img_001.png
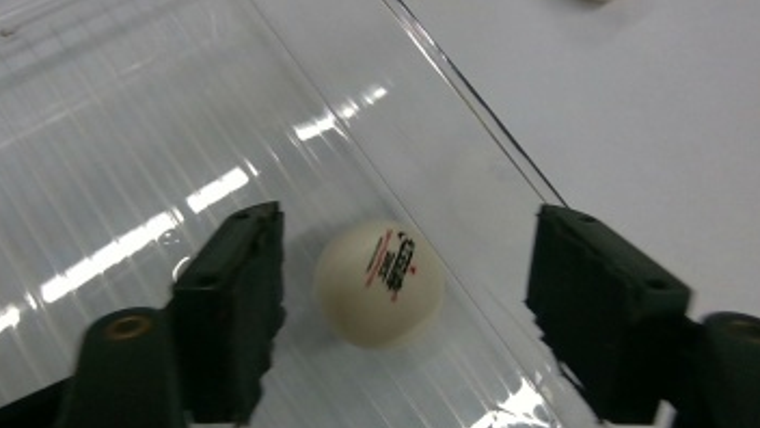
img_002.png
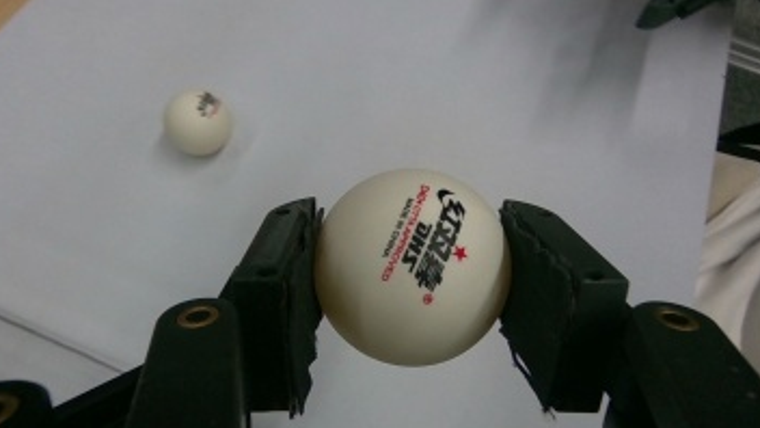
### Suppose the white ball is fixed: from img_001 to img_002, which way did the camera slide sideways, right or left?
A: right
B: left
A: right

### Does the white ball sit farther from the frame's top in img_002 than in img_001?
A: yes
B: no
B: no

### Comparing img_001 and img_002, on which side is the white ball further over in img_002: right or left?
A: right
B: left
B: left

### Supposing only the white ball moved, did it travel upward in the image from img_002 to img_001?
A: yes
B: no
B: no

